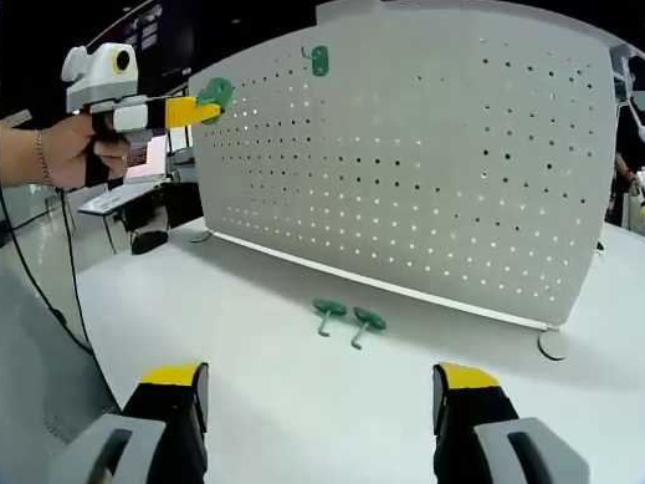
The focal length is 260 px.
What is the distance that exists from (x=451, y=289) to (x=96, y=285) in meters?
0.632

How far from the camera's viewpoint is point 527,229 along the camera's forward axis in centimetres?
23.2

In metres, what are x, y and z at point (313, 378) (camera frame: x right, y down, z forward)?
(-0.008, 0.136, 0.236)

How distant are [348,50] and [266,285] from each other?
35.2 centimetres

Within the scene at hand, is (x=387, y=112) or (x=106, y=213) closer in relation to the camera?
(x=387, y=112)

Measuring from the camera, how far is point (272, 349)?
27.4 centimetres

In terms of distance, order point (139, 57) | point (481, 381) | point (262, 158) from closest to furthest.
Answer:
1. point (481, 381)
2. point (262, 158)
3. point (139, 57)

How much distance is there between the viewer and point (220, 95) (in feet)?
0.615

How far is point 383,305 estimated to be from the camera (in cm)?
34.0

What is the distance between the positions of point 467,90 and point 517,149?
0.082m

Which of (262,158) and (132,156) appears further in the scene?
(132,156)

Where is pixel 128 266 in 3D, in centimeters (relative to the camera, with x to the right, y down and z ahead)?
(-41.4, 5.3, 44.9)

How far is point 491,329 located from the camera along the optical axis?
273 millimetres

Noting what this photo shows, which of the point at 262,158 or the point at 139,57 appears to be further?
the point at 139,57

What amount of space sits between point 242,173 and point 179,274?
0.218 metres

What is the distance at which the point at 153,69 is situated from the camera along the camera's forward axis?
524mm

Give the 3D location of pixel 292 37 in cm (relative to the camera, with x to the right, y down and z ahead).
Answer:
(-4.1, -29.1, 29.1)

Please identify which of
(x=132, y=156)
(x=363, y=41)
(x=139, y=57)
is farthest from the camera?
(x=132, y=156)

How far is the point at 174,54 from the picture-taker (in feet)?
1.644

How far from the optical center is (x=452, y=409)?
6.1 centimetres

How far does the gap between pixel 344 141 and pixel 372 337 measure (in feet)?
0.801

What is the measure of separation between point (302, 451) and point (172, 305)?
11.27 inches

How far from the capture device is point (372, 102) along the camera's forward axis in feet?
0.919
